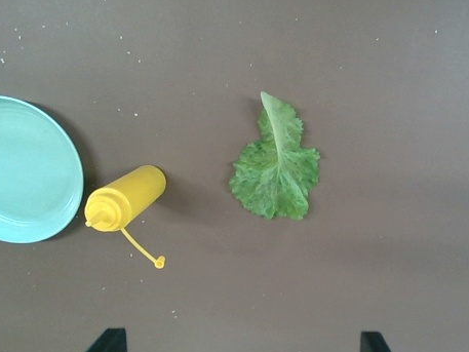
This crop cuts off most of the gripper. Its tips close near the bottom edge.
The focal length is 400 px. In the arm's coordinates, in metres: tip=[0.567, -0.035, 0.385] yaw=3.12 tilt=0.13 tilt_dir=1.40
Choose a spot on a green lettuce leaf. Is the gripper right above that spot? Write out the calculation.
Green lettuce leaf: pixel (277, 163)
Spot straight below the gripper: (267, 172)
Offset right in the picture ≈ 0.013 m
Offset up in the picture ≈ 0.012 m
Picture right, in the arm's axes = (cos(yaw), sin(yaw)) = (cos(3.12), sin(3.12)) = (-1.000, 0.022)
Picture up, in the arm's axes = (-sin(yaw), cos(yaw)) = (-0.022, -1.000)
Move = offset right * picture right + offset up * picture up = 0.013 * (-1.000, 0.022) + 0.012 * (-0.022, -1.000) = (-0.013, -0.012) m
New position = tip + move = (0.567, -0.035) + (-0.013, -0.012) = (0.554, -0.047) m
Distance to move = sqrt((-0.013)^2 + (-0.012)^2) = 0.018 m
Lined up (within 0.02 m)? 0.018 < 0.02, so yes
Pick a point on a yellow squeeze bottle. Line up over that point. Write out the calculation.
Yellow squeeze bottle: pixel (127, 197)
Spot straight below the gripper: (267, 172)
Offset right in the picture ≈ -0.144 m
Offset up in the picture ≈ -0.003 m
Picture right, in the arm's axes = (cos(yaw), sin(yaw)) = (cos(3.12), sin(3.12)) = (-1.000, 0.022)
Picture up, in the arm's axes = (-sin(yaw), cos(yaw)) = (-0.022, -1.000)
Move = offset right * picture right + offset up * picture up = -0.144 * (-1.000, 0.022) + (-0.003) * (-0.022, -1.000) = (0.144, 0.000) m
New position = tip + move = (0.567, -0.035) + (0.144, 0.000) = (0.711, -0.035) m
Distance to move = sqrt(0.144^2 + 0.000^2) = 0.144 m
Lined up to begin with (within 0.02 m)? 0.144 >= 0.02, so no
